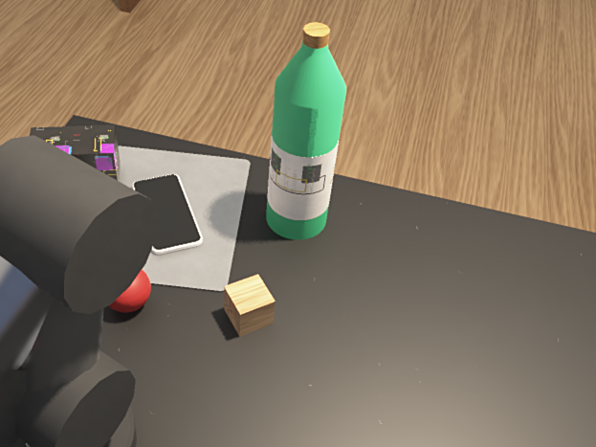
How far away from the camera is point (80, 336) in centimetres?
60.9

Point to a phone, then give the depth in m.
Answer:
(171, 213), 1.009 m

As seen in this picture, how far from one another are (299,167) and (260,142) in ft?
4.53

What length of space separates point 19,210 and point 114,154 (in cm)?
48.2

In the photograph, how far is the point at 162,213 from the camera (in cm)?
100.7

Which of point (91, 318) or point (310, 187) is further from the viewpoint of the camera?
point (310, 187)

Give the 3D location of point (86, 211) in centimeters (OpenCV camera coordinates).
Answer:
(-15.6, -0.9, 51.9)

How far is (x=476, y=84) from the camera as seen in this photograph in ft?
8.48

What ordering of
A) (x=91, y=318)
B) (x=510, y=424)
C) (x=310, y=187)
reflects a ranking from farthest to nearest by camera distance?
(x=310, y=187), (x=510, y=424), (x=91, y=318)

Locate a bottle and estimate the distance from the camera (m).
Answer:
(304, 138), 0.874 m

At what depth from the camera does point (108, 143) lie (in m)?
1.00

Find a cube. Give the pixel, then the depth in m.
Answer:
(249,304), 0.864 m

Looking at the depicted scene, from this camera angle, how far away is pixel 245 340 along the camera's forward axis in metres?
0.88

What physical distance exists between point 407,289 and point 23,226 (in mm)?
566

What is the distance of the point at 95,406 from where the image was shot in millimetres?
649

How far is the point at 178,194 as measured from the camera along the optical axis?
1.04 m

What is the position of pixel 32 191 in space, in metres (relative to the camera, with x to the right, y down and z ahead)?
(-0.202, -0.024, 0.533)

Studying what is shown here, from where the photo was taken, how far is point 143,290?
0.87 meters

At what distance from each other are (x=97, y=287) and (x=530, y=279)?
2.118 feet
